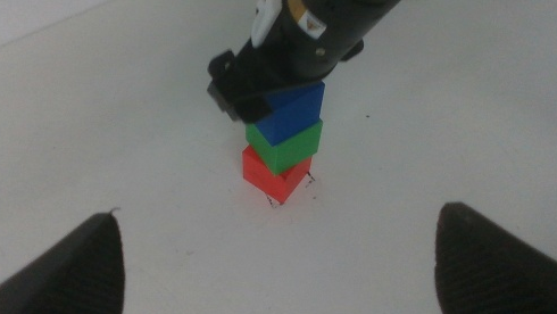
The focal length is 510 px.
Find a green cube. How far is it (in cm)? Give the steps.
Pixel: (283, 155)
Edges: (254, 150), (317, 146)
Apparent size = sqrt((317 - 254)^2 + (150 - 146)^2) = 63 px
Actual size ≈ 5.9 cm
Depth = focal length * actual size / apparent size = 510 * 5.9 / 63 = 47.8 cm
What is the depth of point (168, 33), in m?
0.675
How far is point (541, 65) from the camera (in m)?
0.640
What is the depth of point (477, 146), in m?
0.567
